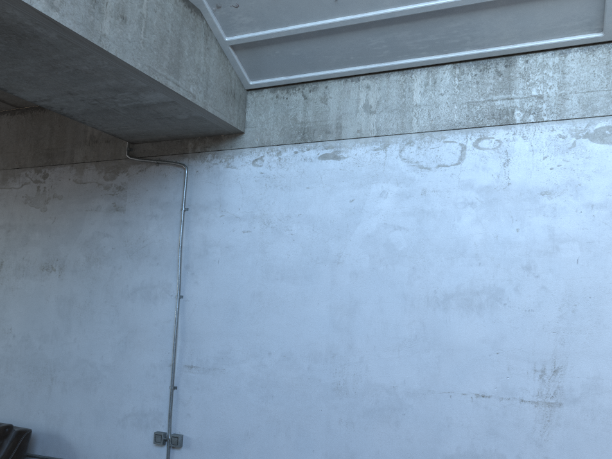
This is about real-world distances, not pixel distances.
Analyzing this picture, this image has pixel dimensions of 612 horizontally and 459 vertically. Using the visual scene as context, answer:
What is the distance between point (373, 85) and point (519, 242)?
1.51 metres

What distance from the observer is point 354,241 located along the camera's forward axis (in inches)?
157

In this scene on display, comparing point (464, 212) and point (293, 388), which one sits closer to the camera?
point (464, 212)

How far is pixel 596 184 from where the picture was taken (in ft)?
11.2

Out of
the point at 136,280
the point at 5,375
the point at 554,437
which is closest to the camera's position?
the point at 554,437

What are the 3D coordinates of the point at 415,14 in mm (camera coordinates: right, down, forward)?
(699, -1377, 3650)

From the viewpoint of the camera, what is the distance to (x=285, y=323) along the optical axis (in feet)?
13.5

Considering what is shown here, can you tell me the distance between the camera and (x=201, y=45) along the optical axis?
13.0ft

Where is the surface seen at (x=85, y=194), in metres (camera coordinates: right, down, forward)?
(-1.94, -0.31, 5.05)

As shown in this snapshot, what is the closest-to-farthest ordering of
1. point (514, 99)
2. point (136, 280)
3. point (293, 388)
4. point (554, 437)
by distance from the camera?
point (554, 437) → point (514, 99) → point (293, 388) → point (136, 280)

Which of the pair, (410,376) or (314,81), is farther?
(314,81)

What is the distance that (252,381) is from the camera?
4152mm

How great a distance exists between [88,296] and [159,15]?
2.50 m

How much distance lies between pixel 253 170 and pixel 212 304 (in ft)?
3.53

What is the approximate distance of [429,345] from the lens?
3.68m

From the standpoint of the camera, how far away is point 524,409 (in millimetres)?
3405

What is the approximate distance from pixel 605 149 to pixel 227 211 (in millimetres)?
2648

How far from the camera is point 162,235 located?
15.3 ft

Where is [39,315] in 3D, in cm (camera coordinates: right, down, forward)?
(-236, 76, 506)

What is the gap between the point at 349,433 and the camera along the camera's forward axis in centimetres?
381

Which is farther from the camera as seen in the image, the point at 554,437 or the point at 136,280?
the point at 136,280

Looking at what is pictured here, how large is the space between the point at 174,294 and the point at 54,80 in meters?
1.81

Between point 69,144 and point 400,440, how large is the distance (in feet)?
12.5
